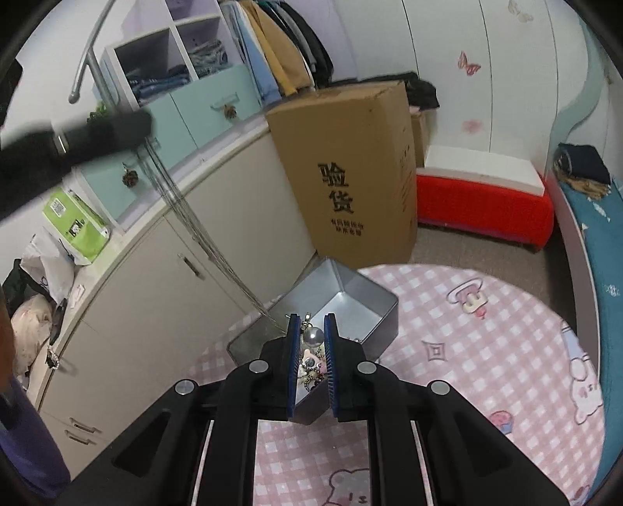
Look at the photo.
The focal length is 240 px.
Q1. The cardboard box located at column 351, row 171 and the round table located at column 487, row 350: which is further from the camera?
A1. The cardboard box is further away.

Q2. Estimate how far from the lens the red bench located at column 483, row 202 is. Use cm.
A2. About 90.2cm from the camera.

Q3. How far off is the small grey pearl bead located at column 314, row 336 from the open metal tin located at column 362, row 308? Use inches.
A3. Estimated: 6.1in.

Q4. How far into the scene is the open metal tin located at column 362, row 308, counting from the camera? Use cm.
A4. The depth is 27.3cm.

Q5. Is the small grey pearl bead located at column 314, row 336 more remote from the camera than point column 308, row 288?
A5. no

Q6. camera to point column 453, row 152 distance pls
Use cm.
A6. Close to 103.1cm.

